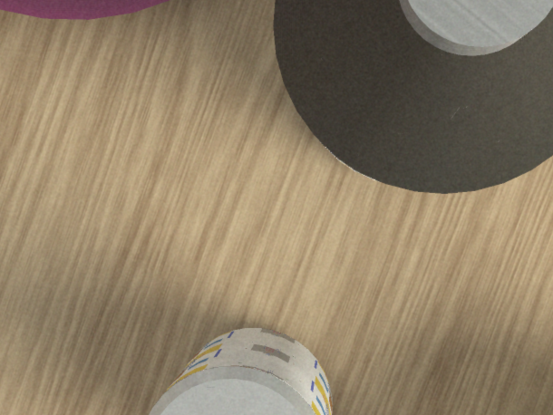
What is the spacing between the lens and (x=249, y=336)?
0.489 m

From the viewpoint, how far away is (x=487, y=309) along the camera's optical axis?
1.686ft

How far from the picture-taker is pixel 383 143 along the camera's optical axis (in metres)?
0.267

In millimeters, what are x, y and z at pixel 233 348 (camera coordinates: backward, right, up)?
(-457, -18, -59)

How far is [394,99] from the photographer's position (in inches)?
9.79

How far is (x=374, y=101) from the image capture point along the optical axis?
25.4 centimetres

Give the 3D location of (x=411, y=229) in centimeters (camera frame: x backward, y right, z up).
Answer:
(-51.5, 6.3, -1.0)

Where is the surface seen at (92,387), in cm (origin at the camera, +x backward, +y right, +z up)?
(-52.7, -8.9, -8.7)

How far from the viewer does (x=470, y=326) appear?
51.5 centimetres

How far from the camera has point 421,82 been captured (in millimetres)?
238

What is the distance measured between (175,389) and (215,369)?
1.7 centimetres

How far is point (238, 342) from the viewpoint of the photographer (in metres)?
0.474

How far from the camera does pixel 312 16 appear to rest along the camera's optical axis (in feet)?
0.862
